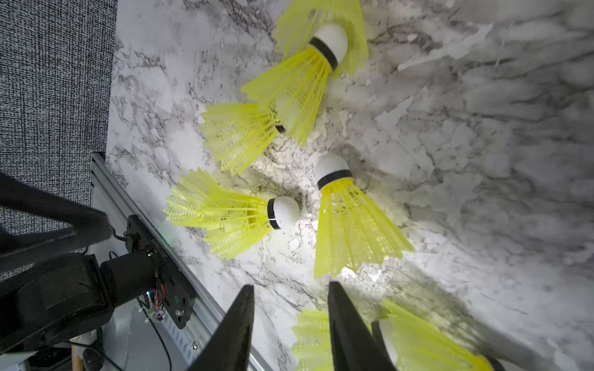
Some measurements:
What's the distance to the spot at 361,310 from the camera position? Answer in cm. No need to be exact. Format: JSON
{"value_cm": 17}
What depth does the camera see the spot at 117,68 at? Answer in cm. No need to be exact. Format: JSON
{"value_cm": 38}
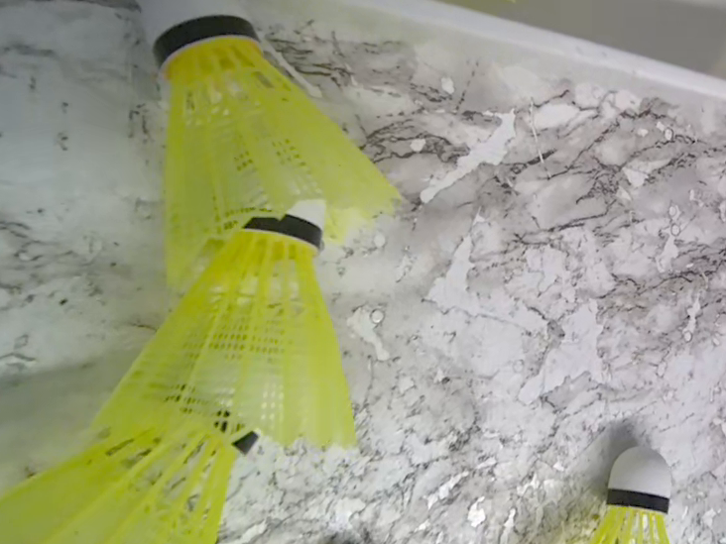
What's the distance to the spot at 658,272 from the camera position? Answer in cm. No need to be exact. Format: JSON
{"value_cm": 27}
What depth does the camera see the spot at 49,478 at? Answer in cm. No need to be exact. Format: JSON
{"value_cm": 20}
